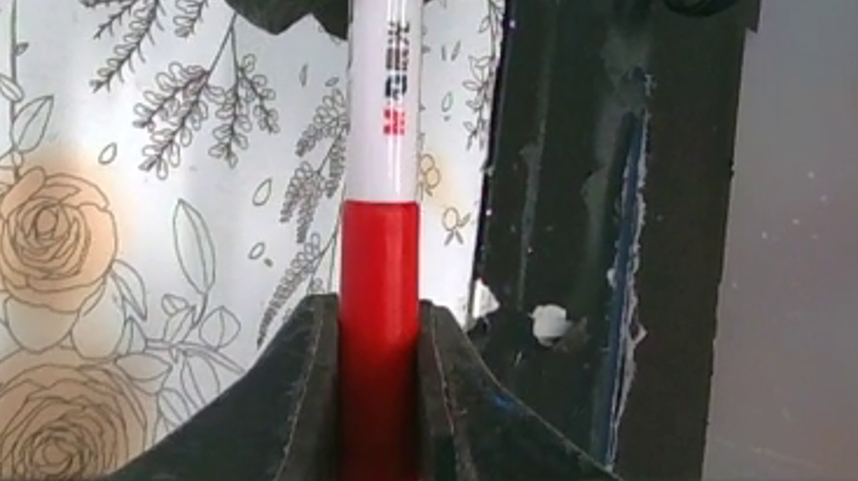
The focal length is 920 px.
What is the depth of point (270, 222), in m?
0.21
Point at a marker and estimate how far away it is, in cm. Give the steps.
Pixel: (377, 236)
Opposite edges: (341, 217), (418, 218)
Size in pixels = sqrt((418 - 341)^2 + (218 - 217)^2) = 77 px
Real size ≈ 1.0 cm
Distance from the camera = focal length * real size / size in pixels = 920 * 1.0 / 77 = 11.9 cm
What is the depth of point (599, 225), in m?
0.29
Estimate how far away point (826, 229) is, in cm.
37.8
